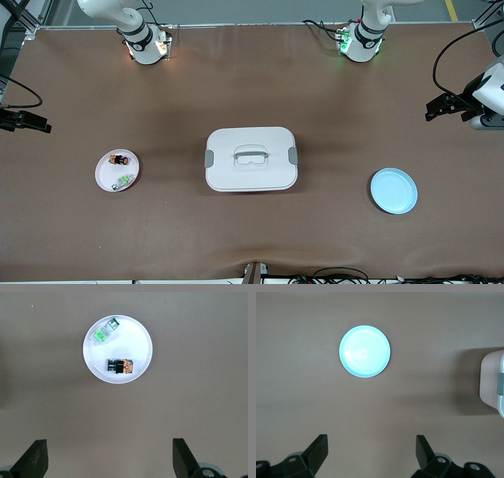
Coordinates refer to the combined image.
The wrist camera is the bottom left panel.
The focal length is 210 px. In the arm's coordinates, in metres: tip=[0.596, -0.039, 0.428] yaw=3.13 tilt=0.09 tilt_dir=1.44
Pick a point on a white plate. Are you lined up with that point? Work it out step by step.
White plate: at (138, 336)
Spot straight below the gripper: (120, 354)
Error right in the picture ≈ 0.050 m
Error up in the picture ≈ 0.049 m
Picture right, in the arm's axes = (cos(yaw), sin(yaw)) = (cos(3.13), sin(3.13)) = (-1.000, 0.012)
Picture up, in the arm's axes = (-sin(yaw), cos(yaw)) = (-0.012, -1.000)
Move = error right × picture right + error up × picture up = 0.050 × (-1.000, 0.012) + 0.049 × (-0.012, -1.000) = (-0.051, -0.048) m
New position = tip + move = (0.596, -0.039) + (-0.051, -0.048) = (0.545, -0.087) m
Distance to move = √((-0.051)² + (-0.048)²) = 0.070 m
Lined up (within 0.02 m)? 0.070 ≥ 0.02, so no
